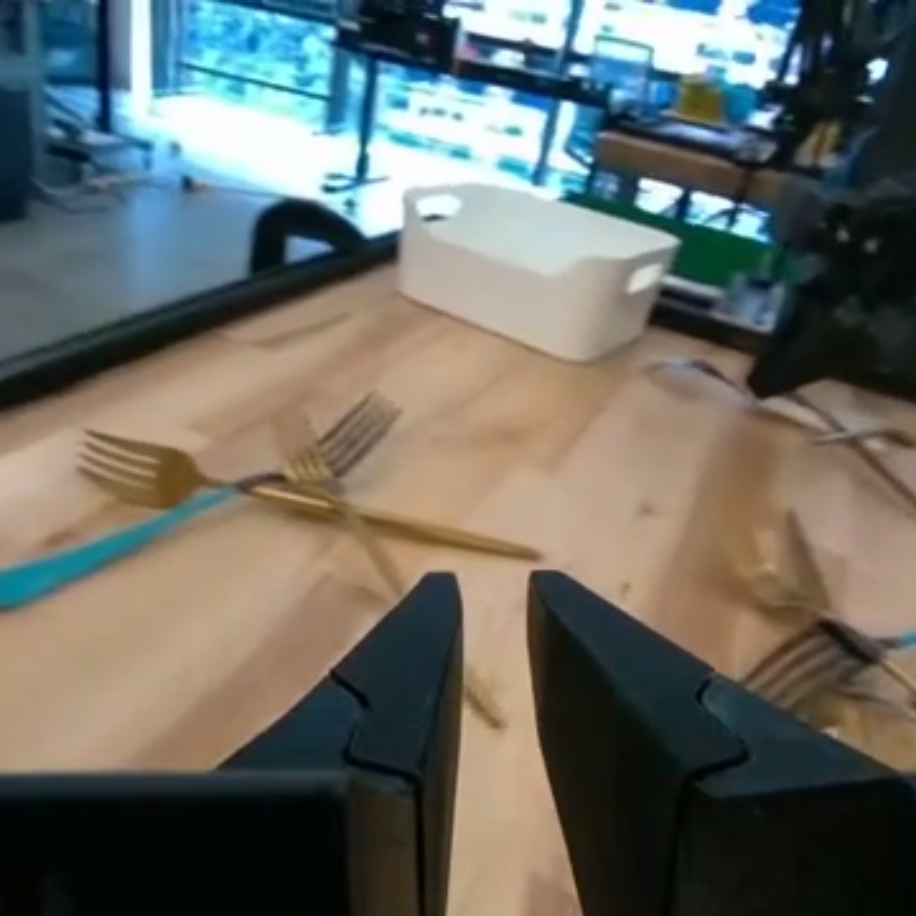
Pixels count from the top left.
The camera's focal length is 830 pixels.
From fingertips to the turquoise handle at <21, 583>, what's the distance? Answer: 0.257 m
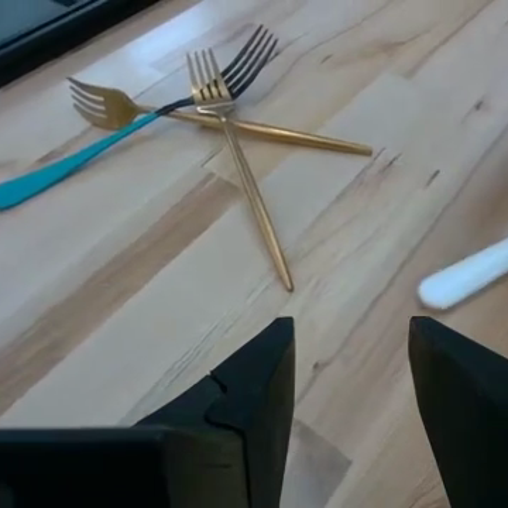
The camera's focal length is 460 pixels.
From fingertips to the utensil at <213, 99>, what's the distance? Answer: 0.246 m
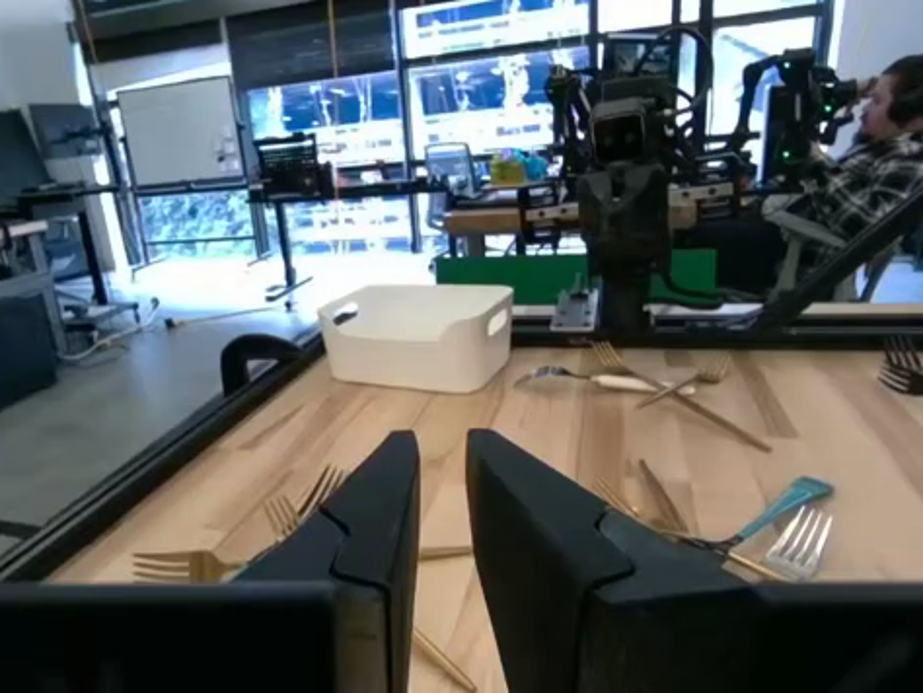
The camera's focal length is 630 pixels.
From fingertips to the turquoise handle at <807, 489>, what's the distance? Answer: 0.430 m
